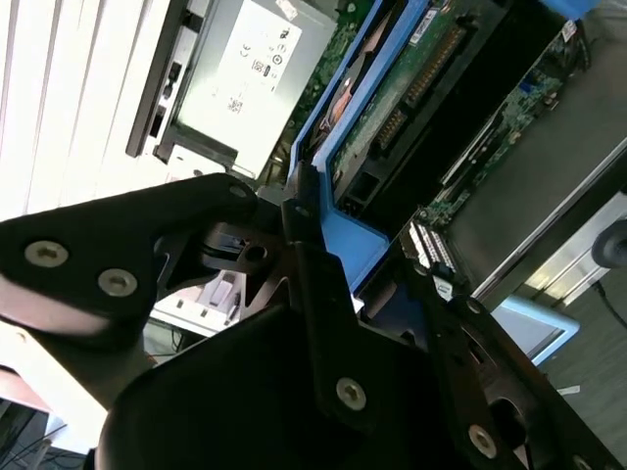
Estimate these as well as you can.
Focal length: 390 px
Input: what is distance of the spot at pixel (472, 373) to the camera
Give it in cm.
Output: Approx. 8.5 cm.
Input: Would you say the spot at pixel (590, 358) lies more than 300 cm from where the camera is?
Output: No.
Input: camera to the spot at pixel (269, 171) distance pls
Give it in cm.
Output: Approx. 38.2 cm.
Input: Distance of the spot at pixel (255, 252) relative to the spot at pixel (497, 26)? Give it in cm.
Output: Approx. 9.2 cm.
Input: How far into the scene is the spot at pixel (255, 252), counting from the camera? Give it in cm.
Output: Approx. 10.8 cm.
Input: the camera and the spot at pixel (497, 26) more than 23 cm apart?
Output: No.
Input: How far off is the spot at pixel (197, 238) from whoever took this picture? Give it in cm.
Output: Approx. 10.0 cm.
